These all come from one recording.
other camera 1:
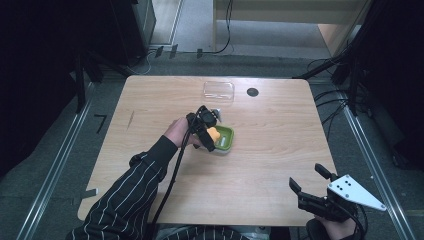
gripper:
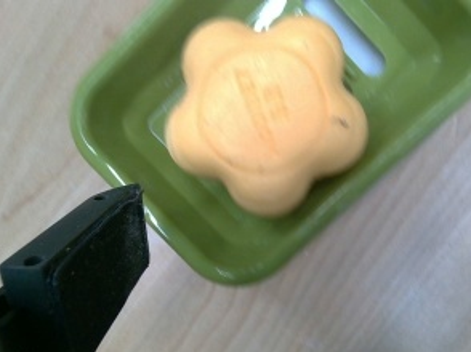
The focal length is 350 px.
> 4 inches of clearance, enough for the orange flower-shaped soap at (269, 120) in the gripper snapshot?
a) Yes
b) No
a) Yes
